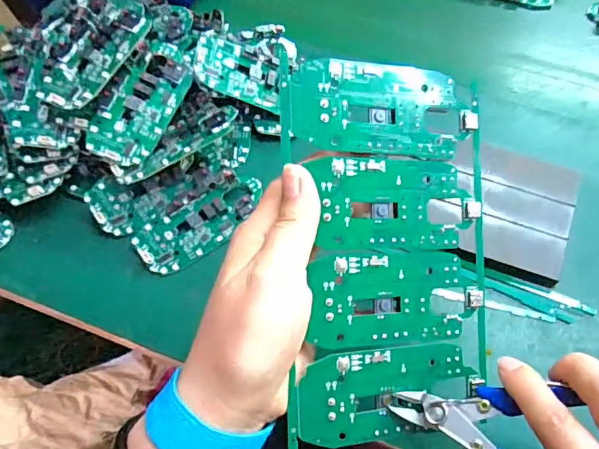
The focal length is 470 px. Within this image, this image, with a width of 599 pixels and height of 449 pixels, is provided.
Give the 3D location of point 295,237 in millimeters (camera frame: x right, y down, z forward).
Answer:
(0, 6, 210)

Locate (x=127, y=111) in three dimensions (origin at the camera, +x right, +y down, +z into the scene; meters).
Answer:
(-0.119, -0.080, 0.373)

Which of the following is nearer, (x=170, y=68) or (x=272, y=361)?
(x=272, y=361)

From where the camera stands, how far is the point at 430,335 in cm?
23.9

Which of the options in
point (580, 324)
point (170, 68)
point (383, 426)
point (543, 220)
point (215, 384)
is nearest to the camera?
point (215, 384)

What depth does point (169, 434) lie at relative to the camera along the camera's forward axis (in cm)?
20.0

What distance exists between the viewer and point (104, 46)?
1.205ft

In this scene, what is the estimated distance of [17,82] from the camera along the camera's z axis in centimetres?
37.8

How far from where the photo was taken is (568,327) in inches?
11.70

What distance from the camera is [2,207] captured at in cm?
40.2

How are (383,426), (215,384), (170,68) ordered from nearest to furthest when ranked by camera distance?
(215,384) < (383,426) < (170,68)

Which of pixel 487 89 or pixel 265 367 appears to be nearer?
pixel 265 367

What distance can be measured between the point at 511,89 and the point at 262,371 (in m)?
0.34

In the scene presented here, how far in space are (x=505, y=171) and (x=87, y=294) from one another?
0.32m

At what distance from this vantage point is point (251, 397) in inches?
7.87

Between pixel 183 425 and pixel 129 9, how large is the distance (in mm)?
301

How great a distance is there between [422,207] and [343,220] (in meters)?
0.04

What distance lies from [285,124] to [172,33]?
0.21 meters

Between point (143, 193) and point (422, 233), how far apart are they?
0.751 ft

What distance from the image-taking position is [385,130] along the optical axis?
240mm

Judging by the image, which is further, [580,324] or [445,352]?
[580,324]

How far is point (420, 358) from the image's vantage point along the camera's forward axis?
237 millimetres

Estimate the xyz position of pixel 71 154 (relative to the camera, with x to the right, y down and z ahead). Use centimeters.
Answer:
(-16.2, -5.0, 38.7)
